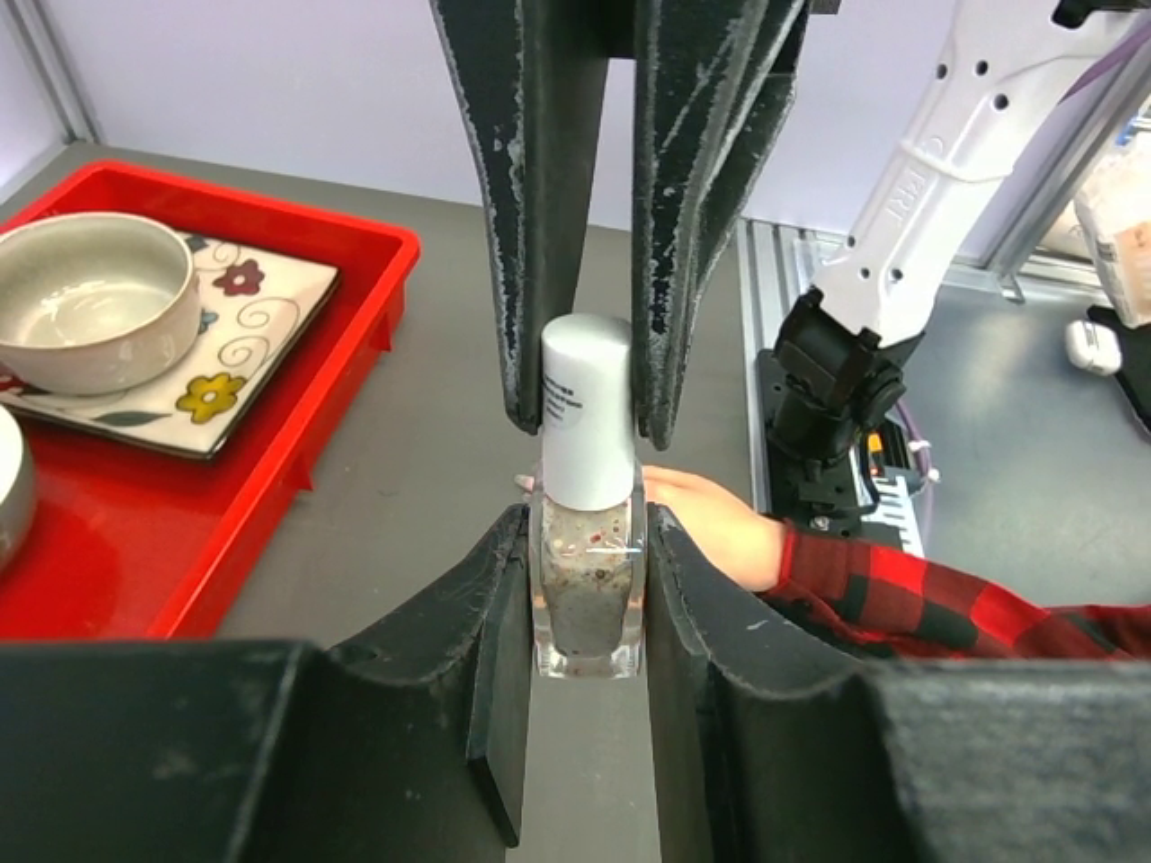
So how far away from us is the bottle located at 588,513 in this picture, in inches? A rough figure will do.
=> The bottle located at 588,513 sits about 5in away.
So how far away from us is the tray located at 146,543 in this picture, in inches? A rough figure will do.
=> The tray located at 146,543 sits about 18in away.
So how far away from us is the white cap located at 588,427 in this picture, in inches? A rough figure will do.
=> The white cap located at 588,427 sits about 4in away.
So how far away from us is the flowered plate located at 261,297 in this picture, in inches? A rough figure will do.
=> The flowered plate located at 261,297 sits about 22in away.
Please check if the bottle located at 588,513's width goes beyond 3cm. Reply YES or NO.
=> NO
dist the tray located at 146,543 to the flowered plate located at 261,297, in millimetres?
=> Roughly 217mm.
